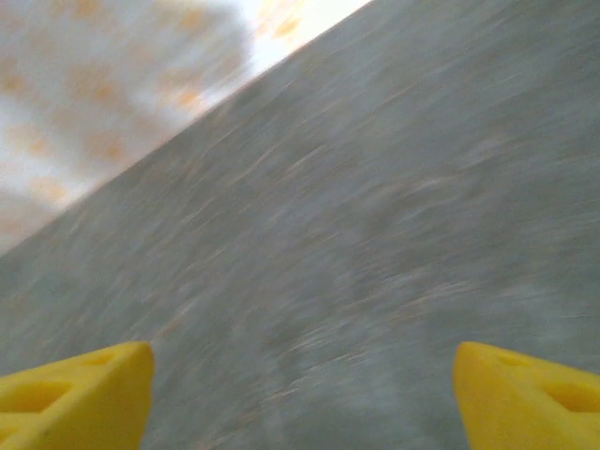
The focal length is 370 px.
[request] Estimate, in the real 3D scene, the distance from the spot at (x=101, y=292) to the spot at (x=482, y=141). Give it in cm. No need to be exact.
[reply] 37
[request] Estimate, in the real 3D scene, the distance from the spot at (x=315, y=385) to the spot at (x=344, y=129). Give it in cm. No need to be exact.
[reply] 18
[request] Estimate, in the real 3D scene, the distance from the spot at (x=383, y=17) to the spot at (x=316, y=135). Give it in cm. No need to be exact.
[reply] 13
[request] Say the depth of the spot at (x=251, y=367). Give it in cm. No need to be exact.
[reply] 23
